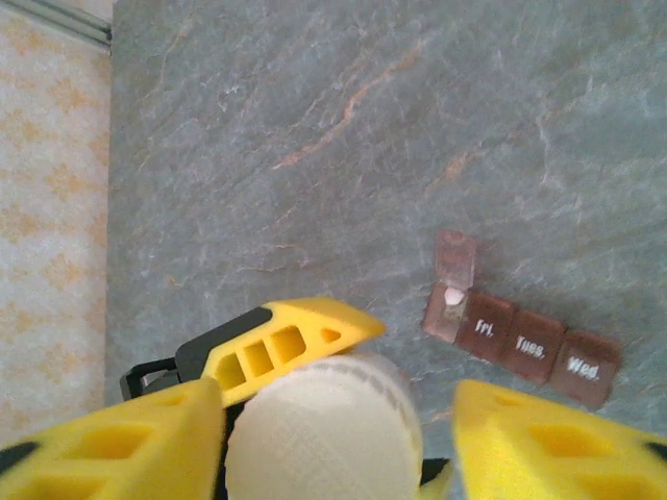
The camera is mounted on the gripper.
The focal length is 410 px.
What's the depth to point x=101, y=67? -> It's roughly 69.3 cm from the lens.
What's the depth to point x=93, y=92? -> It's roughly 68.3 cm from the lens.
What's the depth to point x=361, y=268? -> It's roughly 34.2 cm from the lens.
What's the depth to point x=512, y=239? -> It's roughly 27.2 cm from the lens.
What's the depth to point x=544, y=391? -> It's roughly 25.6 cm from the lens.
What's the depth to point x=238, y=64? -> It's roughly 44.8 cm from the lens.
